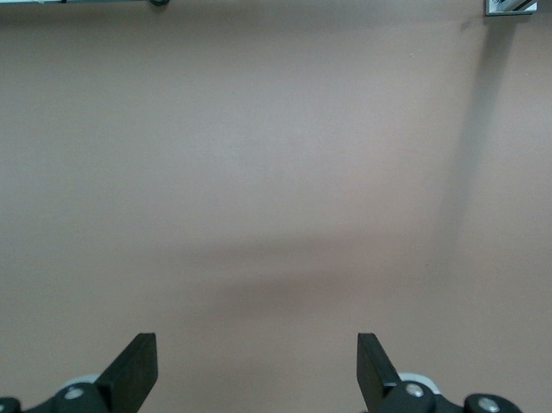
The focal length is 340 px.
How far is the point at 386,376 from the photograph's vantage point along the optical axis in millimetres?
113

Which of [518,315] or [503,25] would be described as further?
[518,315]

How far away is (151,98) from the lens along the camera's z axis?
1.829 ft

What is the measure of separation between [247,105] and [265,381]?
1.599 ft

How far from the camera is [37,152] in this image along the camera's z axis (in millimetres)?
563

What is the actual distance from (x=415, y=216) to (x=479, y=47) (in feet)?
0.97

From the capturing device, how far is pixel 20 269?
1.908 ft

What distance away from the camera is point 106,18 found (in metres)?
0.54

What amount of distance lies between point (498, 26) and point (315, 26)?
0.30 m

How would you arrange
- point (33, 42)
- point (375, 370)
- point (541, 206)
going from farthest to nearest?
point (541, 206) > point (33, 42) > point (375, 370)

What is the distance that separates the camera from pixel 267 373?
23.95 inches

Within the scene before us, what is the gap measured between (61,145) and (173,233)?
233 millimetres

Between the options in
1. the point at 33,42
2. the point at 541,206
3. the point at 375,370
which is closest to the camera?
the point at 375,370

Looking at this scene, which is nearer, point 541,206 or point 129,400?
point 129,400

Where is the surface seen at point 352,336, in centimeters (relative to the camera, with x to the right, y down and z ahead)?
(13.7, 23.4, 60.3)

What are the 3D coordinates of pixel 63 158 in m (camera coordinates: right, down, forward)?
(-0.351, -0.079, 0.565)

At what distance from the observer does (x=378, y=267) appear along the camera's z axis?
595 millimetres

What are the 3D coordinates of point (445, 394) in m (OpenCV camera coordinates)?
(0.315, 0.350, 0.619)

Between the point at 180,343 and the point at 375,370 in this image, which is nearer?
the point at 375,370

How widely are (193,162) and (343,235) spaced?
0.28 m

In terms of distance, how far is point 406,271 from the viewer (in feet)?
1.96

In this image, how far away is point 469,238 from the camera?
0.59 meters

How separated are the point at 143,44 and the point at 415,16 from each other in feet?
1.46
